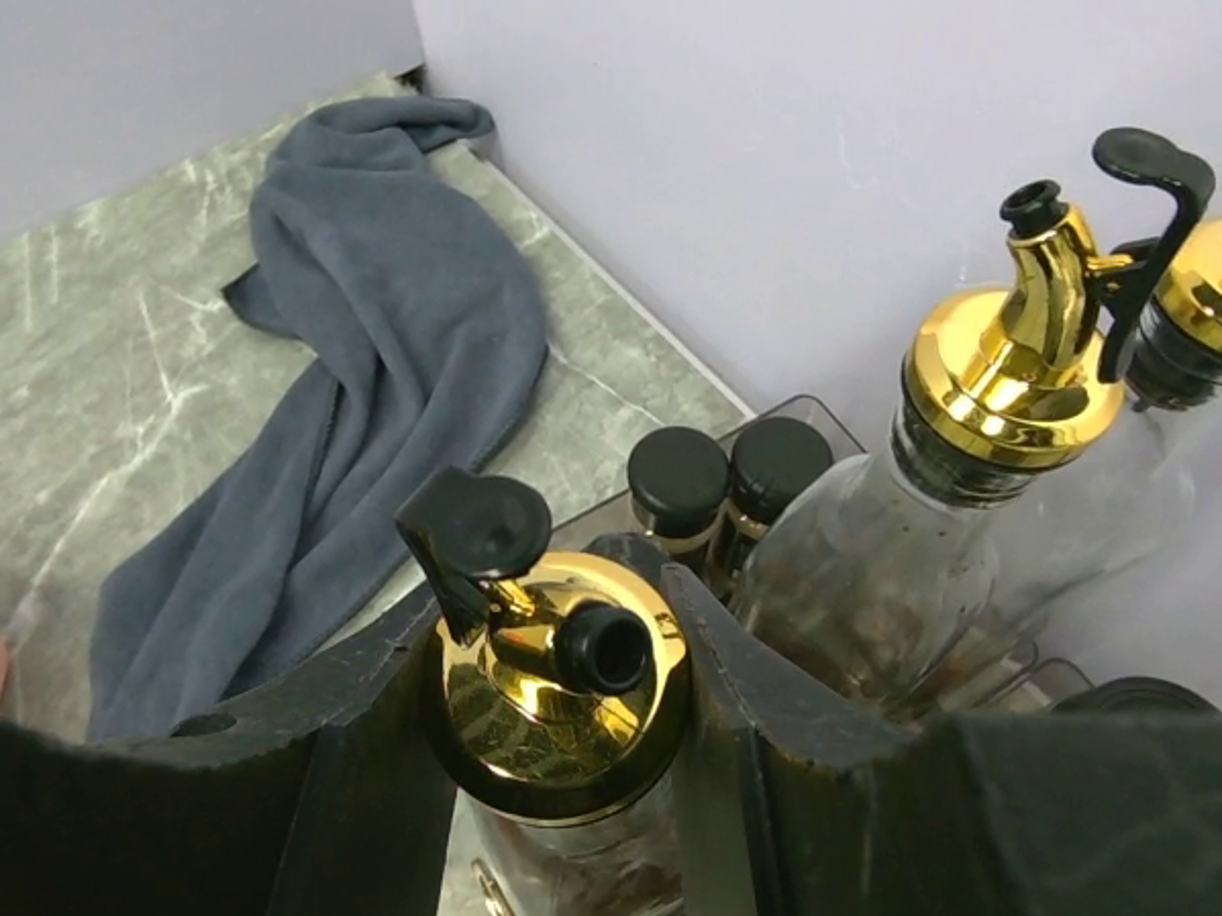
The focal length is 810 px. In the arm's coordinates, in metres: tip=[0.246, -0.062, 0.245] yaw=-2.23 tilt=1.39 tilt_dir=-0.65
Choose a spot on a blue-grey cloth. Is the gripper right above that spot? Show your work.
Blue-grey cloth: pixel (376, 345)
Where the gripper would land: (604, 779)
Offset right in the image ≈ -0.131 m
Offset up in the image ≈ 0.235 m
Image right, in the arm's axes = (cos(yaw), sin(yaw)) = (cos(-2.23), sin(-2.23)) = (-0.612, -0.790)
Image up, in the arm's axes = (-sin(yaw), cos(yaw)) = (0.790, -0.612)
Move = offset right × image right + offset up × image up = -0.131 × (-0.612, -0.790) + 0.235 × (0.790, -0.612) = (0.266, -0.040) m
Target = tip + move = (0.246, -0.062) + (0.266, -0.040) = (0.512, -0.102) m
Length of the move = √(0.266² + (-0.040)²) = 0.269 m
Lined up (within 0.02 m)? 0.269 ≥ 0.02, so no
